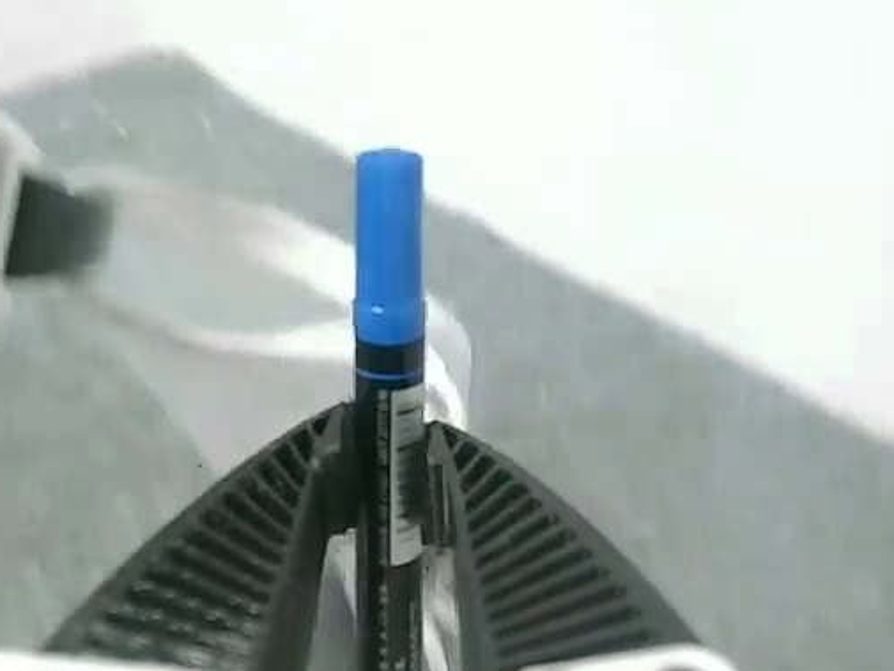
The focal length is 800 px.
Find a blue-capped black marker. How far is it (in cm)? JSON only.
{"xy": [390, 176], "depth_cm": 11.2}
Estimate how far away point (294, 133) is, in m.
0.69
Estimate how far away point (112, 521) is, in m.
0.38
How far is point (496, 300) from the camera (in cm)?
56.7
